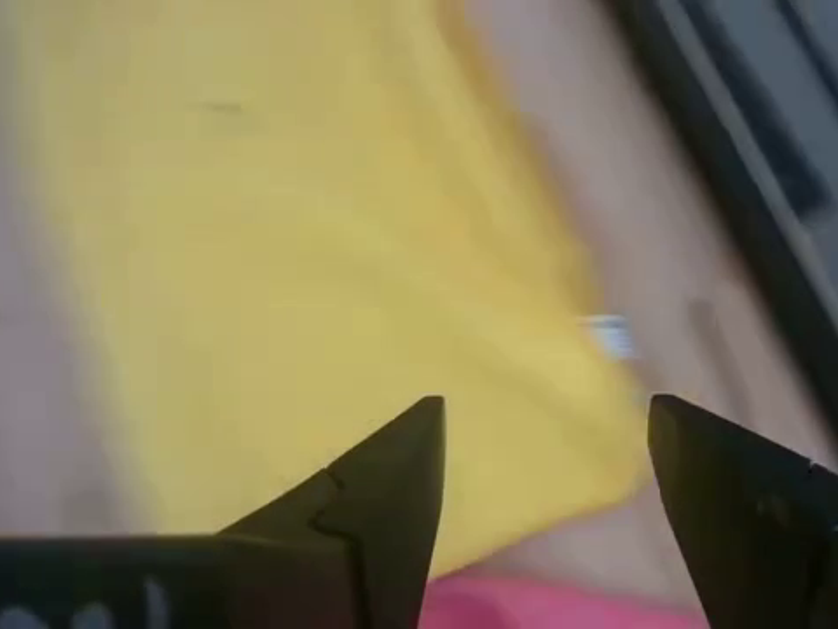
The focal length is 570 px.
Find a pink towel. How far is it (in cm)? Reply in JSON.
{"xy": [470, 601], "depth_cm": 21.0}
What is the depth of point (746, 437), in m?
0.083
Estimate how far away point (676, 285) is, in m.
0.275
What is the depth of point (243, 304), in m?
0.219
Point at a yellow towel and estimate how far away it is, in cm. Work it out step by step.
Position in the image: (308, 235)
Opposite edges: (86, 330), (540, 176)
Size in pixels = √((540 - 86)² + (330 - 176)²) = 479 px
True size ≈ 19.5 cm
Distance from the camera = focal length · true size / size in pixels = 570 · 19.5 / 479 = 23.2 cm
